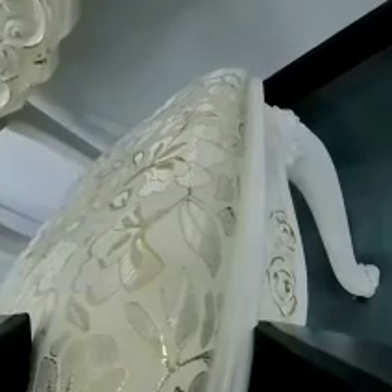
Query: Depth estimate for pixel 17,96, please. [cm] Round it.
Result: Pixel 17,96 sits about 21 centimeters away.
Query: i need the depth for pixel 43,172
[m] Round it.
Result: It's 0.92 meters away.
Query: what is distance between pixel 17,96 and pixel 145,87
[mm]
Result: ~500 millimeters
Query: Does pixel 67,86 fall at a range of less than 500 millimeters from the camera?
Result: no
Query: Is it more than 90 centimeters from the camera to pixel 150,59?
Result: no
